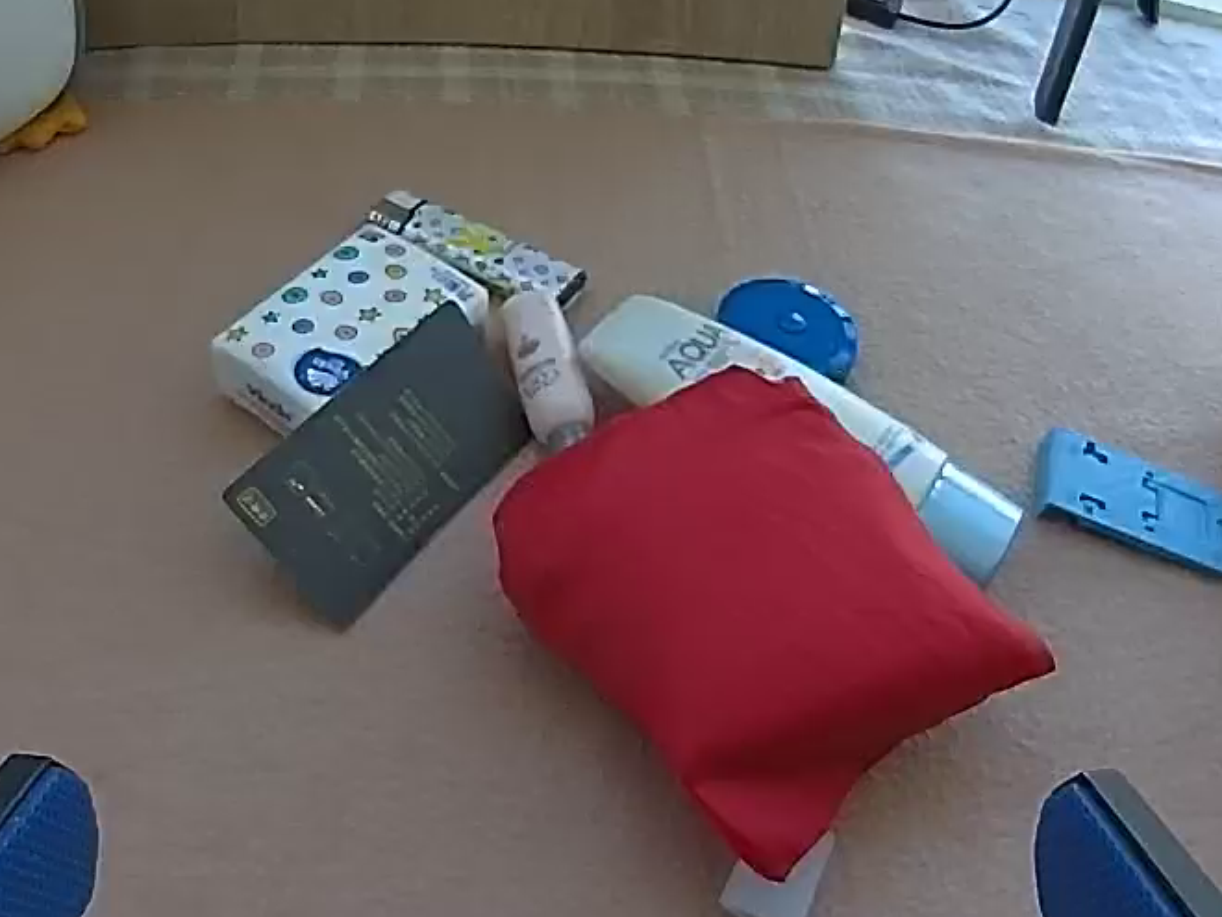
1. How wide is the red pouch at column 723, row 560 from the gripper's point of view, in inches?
Probably around 4.3in.
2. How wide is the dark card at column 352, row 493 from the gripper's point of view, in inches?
Probably around 1.9in.
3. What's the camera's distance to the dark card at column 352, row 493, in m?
Close to 0.314m.
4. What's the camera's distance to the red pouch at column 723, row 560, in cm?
I'd say 27.2cm.
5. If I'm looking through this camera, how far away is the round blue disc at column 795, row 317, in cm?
It's 37.9cm away.
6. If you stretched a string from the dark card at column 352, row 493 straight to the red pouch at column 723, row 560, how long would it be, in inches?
Around 4.2in.
